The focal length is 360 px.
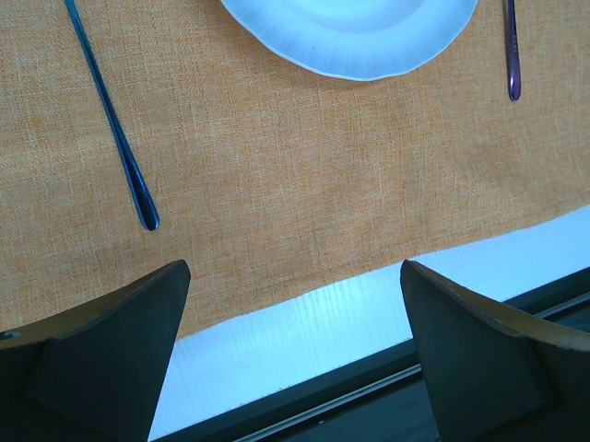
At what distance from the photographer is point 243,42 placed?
241 millimetres

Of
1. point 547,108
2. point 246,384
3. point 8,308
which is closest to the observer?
point 8,308

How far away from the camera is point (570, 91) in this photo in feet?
1.05

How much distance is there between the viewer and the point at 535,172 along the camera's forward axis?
0.31 m

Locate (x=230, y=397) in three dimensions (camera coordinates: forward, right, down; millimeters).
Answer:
(265, -49, 126)

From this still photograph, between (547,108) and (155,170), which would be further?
(547,108)

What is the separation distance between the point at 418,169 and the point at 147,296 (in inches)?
8.94

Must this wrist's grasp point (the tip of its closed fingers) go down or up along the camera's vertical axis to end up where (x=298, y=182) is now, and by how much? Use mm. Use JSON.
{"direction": "up", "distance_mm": 49}

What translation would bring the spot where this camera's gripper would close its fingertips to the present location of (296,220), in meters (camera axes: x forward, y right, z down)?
(0.112, 0.001, -0.022)

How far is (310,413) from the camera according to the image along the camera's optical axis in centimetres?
28.8

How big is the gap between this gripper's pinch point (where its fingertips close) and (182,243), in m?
0.12

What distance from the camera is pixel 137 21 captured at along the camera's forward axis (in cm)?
22.2

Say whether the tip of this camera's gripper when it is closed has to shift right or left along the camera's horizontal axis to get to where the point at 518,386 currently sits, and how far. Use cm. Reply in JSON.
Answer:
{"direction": "right", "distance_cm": 4.5}

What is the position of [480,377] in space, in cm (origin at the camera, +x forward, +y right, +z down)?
(8.5, 4.4, 3.6)

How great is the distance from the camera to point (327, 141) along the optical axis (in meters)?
0.26

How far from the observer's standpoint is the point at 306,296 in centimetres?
27.4

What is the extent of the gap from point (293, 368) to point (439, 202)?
0.17 m

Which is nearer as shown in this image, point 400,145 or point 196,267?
point 196,267

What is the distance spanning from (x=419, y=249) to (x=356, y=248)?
5.3 cm

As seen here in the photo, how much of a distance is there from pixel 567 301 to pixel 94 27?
0.46 metres

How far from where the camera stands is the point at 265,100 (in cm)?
24.8

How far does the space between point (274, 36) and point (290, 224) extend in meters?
0.12

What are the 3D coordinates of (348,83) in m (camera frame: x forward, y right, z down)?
(0.260, 0.037, -0.104)

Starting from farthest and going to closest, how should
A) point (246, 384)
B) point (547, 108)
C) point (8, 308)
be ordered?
point (547, 108) > point (246, 384) > point (8, 308)

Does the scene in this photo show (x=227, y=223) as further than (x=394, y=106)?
No

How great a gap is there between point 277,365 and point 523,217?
0.23 metres

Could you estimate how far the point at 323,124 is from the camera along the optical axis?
259mm
